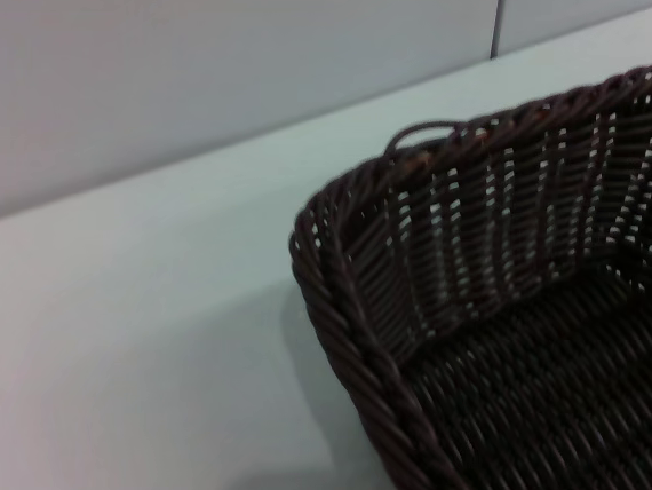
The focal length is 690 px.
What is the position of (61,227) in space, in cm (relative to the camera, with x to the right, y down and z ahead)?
(-16.2, -1.1, 43.0)

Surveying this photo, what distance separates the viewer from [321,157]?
0.452 metres

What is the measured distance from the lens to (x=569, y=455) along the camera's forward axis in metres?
0.315

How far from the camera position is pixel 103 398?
353 millimetres

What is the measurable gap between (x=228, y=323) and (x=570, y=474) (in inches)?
7.26

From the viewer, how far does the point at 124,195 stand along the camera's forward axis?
0.447 metres

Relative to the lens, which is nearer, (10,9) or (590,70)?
(10,9)

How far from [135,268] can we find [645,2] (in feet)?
1.315

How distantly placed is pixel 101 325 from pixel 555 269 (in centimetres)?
24.7

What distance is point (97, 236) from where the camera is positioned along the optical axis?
0.425 m

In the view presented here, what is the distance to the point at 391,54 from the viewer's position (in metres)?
0.454

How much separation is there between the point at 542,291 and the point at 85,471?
245mm

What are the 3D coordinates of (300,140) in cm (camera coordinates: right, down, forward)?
(-1.7, -7.0, 46.5)

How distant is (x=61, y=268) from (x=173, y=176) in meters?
0.092

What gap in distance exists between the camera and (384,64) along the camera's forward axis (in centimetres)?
45.9

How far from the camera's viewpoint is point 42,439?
1.114 ft

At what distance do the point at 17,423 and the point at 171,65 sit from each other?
8.23 inches

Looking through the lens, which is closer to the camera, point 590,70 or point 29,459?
point 29,459

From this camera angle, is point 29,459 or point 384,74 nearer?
point 29,459

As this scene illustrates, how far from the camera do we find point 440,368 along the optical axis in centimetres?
34.9

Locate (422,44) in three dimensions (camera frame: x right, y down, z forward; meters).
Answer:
(0.063, -0.131, 0.458)
